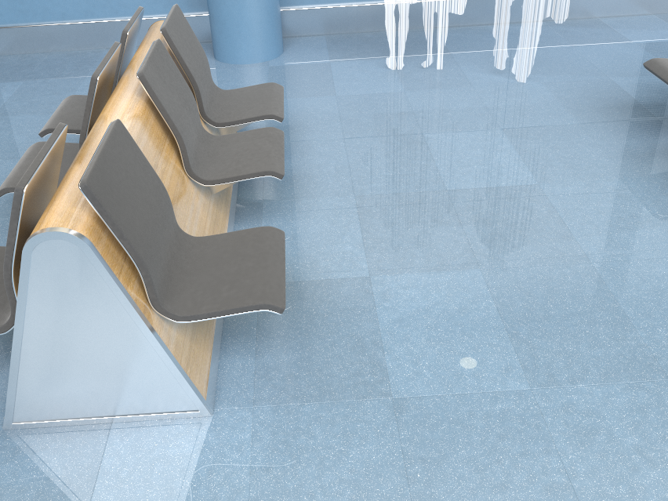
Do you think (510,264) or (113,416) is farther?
(510,264)

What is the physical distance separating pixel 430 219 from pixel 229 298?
145 centimetres

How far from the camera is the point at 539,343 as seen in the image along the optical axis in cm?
269

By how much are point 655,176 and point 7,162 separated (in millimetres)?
3765

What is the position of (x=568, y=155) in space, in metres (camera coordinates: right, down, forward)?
(1.34, -0.54, 4.01)

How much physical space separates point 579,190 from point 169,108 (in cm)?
213

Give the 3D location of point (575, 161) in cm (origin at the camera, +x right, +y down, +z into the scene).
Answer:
(136, -50, 395)

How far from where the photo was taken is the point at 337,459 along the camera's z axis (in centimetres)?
226

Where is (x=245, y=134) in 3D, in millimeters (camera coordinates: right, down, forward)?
(-447, -582, 3462)

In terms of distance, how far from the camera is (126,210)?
2185mm

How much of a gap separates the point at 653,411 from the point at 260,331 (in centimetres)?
145

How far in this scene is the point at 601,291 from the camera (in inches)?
116

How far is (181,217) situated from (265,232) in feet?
1.34

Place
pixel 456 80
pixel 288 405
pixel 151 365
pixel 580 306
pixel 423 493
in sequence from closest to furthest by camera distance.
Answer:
pixel 423 493
pixel 151 365
pixel 288 405
pixel 580 306
pixel 456 80

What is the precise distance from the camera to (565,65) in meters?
5.27

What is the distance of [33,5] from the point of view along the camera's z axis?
5.90 m

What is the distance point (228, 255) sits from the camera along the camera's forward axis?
2.56 metres

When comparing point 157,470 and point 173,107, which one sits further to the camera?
point 173,107

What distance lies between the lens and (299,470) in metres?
2.23

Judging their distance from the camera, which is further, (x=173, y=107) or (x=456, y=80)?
(x=456, y=80)

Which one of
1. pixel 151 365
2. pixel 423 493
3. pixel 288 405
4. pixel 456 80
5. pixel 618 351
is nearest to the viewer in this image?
pixel 423 493

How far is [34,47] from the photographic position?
607 centimetres

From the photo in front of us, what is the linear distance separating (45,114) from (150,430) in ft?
10.8
